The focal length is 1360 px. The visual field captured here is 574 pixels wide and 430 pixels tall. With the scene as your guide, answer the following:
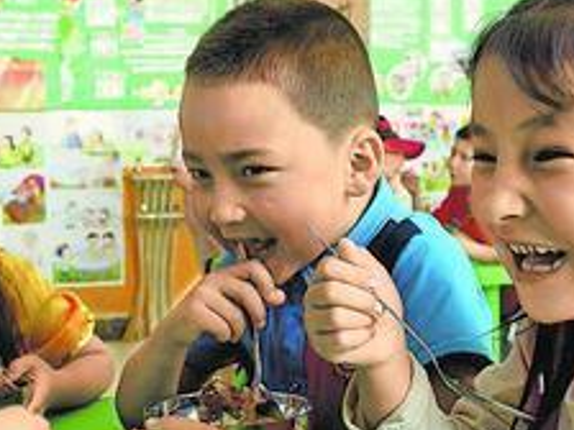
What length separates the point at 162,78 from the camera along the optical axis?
5261mm

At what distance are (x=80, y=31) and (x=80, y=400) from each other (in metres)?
3.38

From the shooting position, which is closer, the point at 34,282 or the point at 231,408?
the point at 231,408

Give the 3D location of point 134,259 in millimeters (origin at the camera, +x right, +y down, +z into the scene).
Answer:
(-591, 174, 5268)

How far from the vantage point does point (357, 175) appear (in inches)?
76.3

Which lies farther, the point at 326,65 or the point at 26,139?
the point at 26,139

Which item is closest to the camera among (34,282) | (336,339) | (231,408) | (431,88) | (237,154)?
(336,339)

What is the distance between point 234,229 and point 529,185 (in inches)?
25.7

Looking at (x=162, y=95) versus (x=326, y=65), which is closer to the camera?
(x=326, y=65)

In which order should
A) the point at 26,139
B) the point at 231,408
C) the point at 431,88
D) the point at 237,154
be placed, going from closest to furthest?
the point at 231,408 < the point at 237,154 < the point at 26,139 < the point at 431,88

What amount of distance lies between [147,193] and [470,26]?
1.74 metres

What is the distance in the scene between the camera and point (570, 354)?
1.35 m

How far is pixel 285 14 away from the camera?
196cm

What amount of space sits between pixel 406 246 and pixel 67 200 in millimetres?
3487

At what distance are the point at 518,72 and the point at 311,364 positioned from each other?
0.64m

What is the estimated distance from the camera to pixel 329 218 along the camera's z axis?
1.86 m

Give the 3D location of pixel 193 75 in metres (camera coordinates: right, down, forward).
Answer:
(-0.13, -0.19, 1.90)

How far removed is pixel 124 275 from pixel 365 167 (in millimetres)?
3397

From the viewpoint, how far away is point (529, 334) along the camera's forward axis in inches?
56.9

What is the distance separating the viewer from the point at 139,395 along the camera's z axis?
1.72 m

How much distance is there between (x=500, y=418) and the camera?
4.59 feet

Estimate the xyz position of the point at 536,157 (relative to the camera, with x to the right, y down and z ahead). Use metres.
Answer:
(0.22, -0.05, 1.25)

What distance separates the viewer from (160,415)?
5.07 feet
